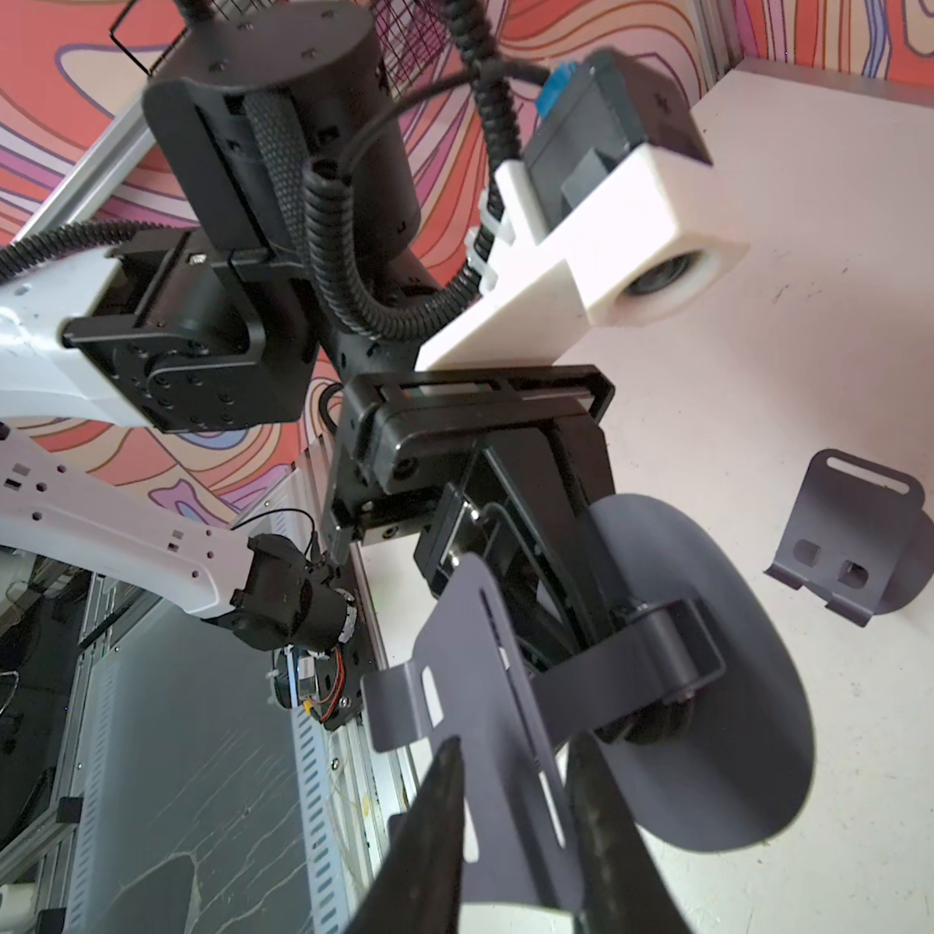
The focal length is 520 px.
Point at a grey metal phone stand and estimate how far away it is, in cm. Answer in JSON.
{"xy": [858, 549], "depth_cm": 30.9}
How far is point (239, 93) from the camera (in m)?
0.15
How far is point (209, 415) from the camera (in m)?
0.23
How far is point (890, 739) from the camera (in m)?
0.30
